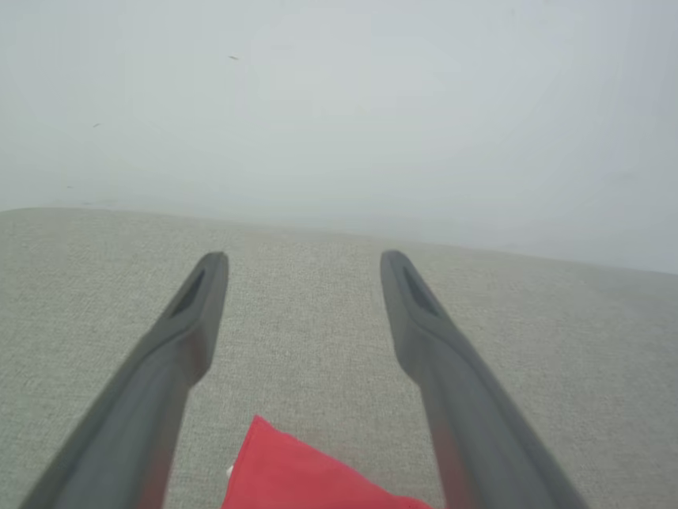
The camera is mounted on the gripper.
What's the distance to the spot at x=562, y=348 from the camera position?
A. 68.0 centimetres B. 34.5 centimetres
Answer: B. 34.5 centimetres
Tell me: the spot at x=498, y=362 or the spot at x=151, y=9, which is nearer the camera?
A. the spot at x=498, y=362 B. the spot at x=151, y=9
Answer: A. the spot at x=498, y=362
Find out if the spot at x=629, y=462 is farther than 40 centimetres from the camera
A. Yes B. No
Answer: B. No
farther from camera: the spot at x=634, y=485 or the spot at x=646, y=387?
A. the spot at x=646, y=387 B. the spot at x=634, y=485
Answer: A. the spot at x=646, y=387
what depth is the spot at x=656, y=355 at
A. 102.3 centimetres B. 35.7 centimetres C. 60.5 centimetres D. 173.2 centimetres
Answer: B. 35.7 centimetres
